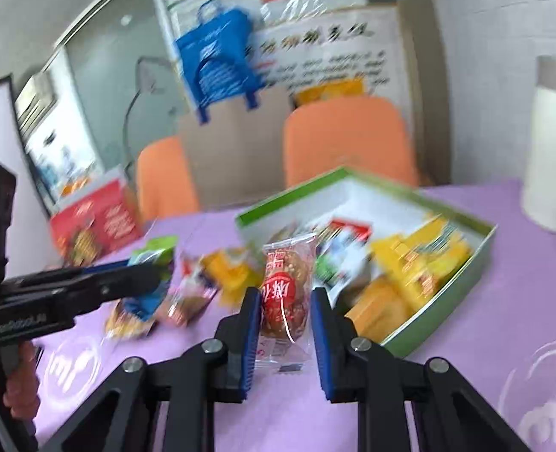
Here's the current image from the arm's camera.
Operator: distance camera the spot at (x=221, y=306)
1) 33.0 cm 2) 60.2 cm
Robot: 1
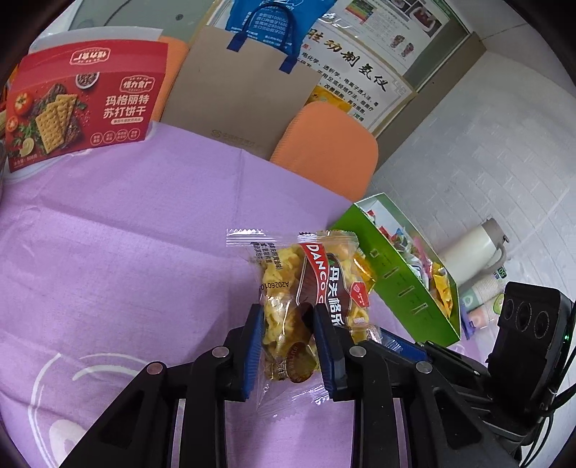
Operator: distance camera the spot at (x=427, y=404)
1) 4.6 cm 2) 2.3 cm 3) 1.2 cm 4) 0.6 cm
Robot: 1
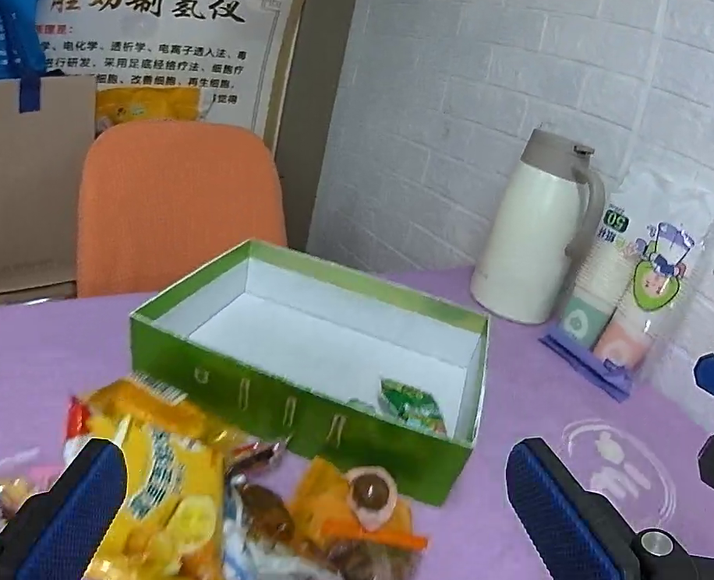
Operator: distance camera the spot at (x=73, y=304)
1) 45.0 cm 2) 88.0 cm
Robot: 1
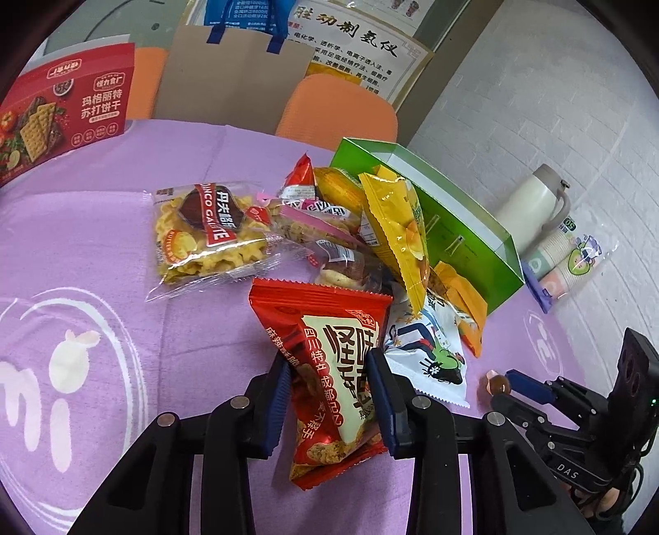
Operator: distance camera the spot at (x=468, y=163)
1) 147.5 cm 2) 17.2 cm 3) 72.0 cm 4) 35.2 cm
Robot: 3
